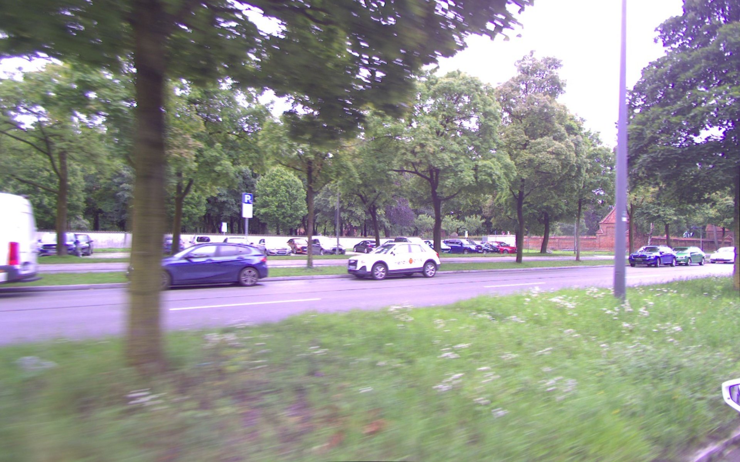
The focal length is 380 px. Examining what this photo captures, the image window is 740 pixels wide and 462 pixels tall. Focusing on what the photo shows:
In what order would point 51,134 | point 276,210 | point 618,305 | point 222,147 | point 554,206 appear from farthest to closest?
point 276,210 → point 554,206 → point 222,147 → point 51,134 → point 618,305

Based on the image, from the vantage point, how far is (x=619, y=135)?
260 inches

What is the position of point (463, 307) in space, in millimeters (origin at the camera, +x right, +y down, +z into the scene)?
(1744, 1354, 7286)

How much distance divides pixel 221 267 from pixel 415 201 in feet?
73.7

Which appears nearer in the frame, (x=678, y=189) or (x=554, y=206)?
(x=678, y=189)

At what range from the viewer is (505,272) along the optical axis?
1874cm

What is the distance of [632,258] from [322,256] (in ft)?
73.2

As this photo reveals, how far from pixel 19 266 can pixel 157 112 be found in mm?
10327

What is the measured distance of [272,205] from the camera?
157 feet

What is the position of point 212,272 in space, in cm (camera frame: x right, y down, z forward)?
(-517, 118, 1225)

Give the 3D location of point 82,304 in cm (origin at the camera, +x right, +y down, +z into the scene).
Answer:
(-679, 160, 887)

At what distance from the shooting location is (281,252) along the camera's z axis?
84.9 ft

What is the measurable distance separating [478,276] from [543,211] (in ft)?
80.7

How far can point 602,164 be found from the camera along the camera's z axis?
27.6 m

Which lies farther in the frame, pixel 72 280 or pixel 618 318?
pixel 72 280

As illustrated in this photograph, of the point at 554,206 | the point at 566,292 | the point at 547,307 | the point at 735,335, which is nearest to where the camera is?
the point at 735,335

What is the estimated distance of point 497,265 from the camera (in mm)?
22272

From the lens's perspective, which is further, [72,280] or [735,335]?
[72,280]

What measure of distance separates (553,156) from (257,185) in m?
36.0

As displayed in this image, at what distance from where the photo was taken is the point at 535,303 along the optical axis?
22.5 ft

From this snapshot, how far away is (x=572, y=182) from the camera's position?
23.2m

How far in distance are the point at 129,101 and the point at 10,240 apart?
1000 cm

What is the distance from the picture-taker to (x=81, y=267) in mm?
15927
